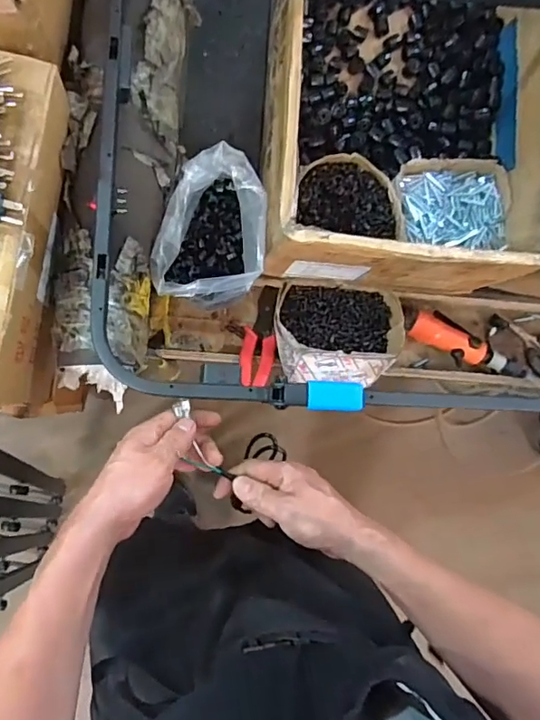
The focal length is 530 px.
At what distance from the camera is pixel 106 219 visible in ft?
1.696

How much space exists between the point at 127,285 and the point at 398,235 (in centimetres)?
38.1

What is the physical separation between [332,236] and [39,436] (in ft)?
3.192

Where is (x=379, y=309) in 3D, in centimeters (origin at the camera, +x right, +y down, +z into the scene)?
(15.2, -7.5, 79.4)

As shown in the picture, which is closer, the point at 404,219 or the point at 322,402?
the point at 322,402

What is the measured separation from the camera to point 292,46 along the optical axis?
62.2 centimetres

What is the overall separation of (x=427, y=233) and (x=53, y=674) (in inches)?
26.43

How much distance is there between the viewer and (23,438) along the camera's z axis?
48.57 inches

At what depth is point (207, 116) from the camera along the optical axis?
795mm

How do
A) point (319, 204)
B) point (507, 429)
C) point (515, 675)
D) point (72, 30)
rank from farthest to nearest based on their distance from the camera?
point (507, 429)
point (319, 204)
point (72, 30)
point (515, 675)

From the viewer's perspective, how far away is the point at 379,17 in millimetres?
829

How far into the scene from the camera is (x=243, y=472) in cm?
57.7

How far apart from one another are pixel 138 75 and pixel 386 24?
0.460m

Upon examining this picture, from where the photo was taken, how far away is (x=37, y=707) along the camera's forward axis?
36.7cm

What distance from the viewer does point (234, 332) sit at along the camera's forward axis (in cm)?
81.4

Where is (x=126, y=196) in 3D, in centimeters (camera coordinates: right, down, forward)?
(-15.5, -17.5, 54.2)

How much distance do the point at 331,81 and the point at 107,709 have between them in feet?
2.767

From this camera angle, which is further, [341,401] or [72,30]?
[72,30]

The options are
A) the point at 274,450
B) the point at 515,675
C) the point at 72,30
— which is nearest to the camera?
the point at 515,675

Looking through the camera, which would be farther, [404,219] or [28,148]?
[404,219]

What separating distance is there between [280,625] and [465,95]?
77.0 centimetres

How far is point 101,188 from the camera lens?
1.709 ft

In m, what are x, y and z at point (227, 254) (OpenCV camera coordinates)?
(-0.060, -0.144, 0.705)
